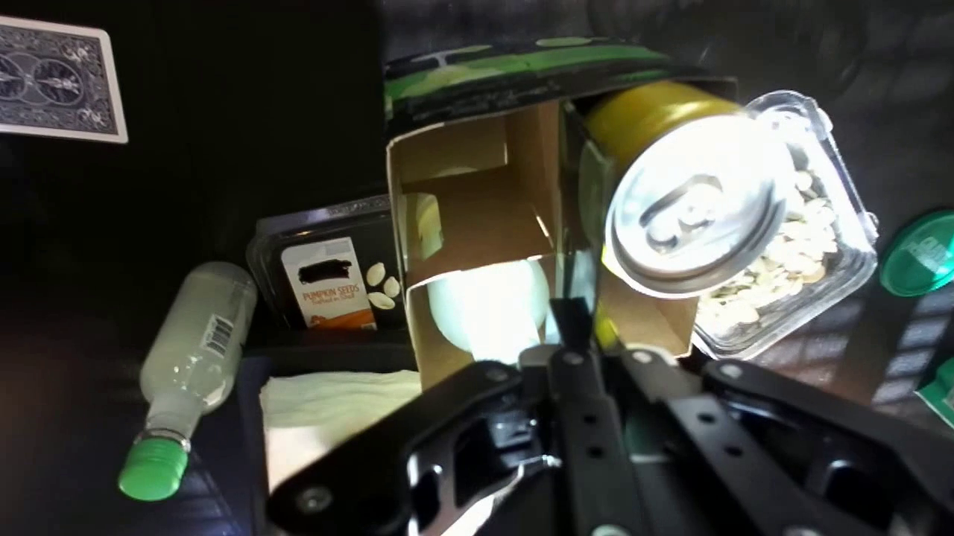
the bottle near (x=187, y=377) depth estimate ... 12 inches
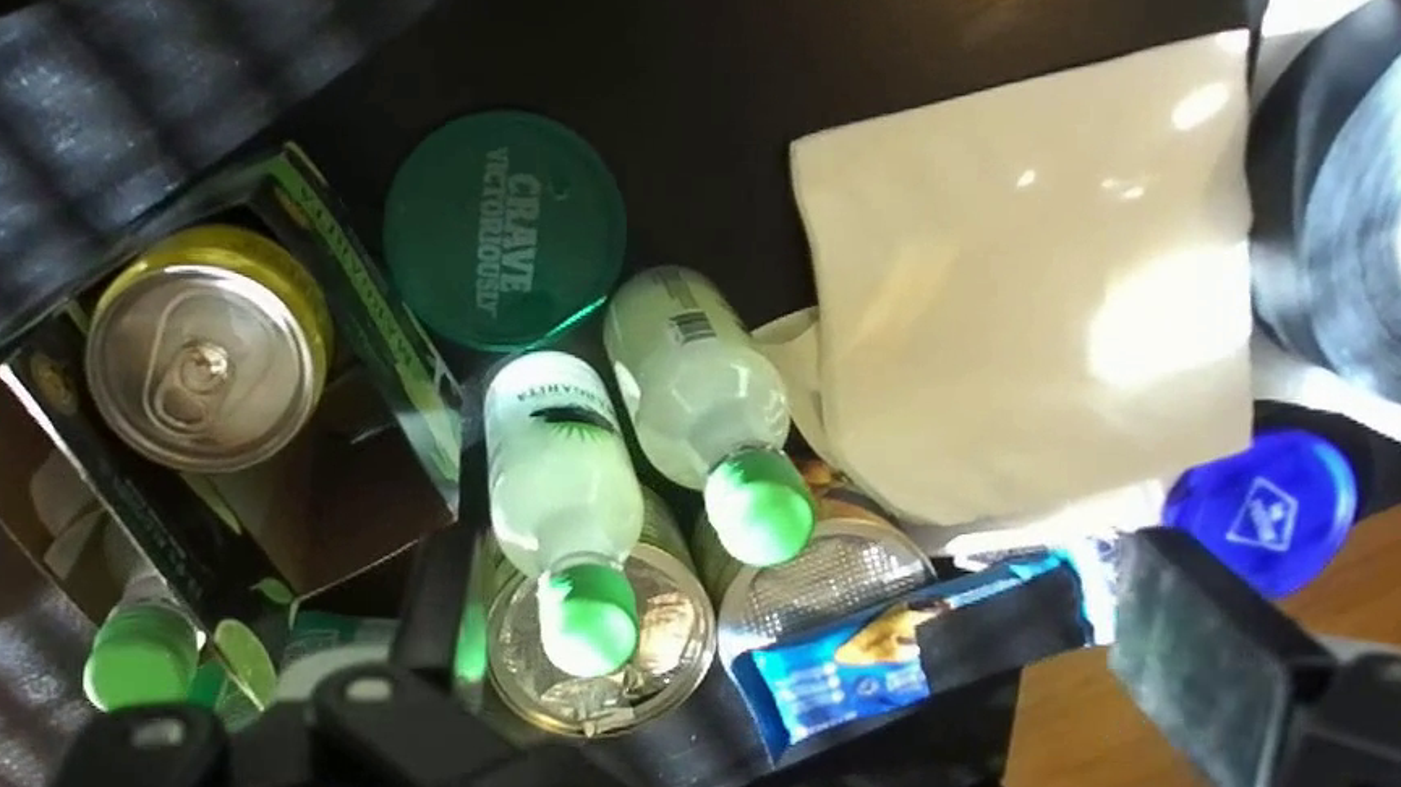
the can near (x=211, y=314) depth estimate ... 11 inches
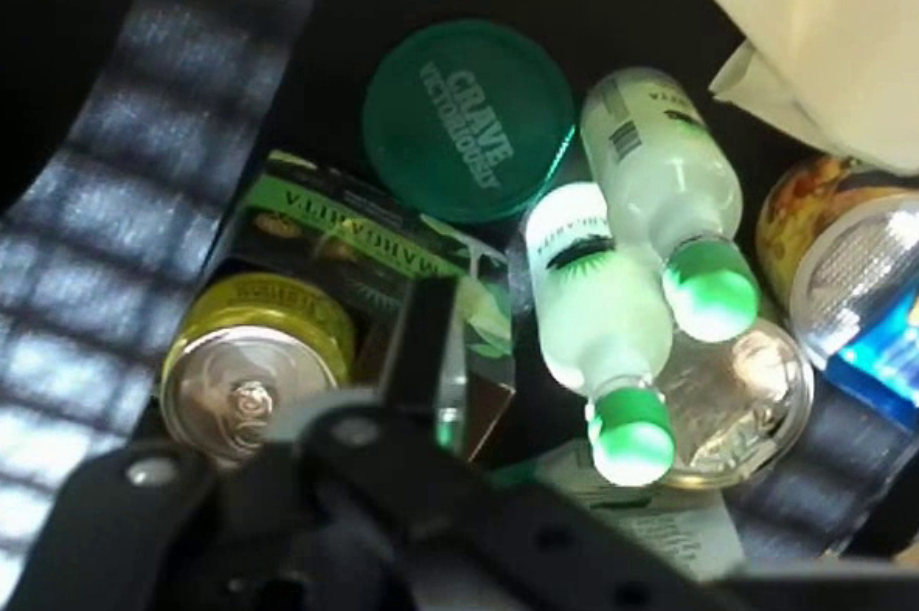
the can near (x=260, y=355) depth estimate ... 13 inches
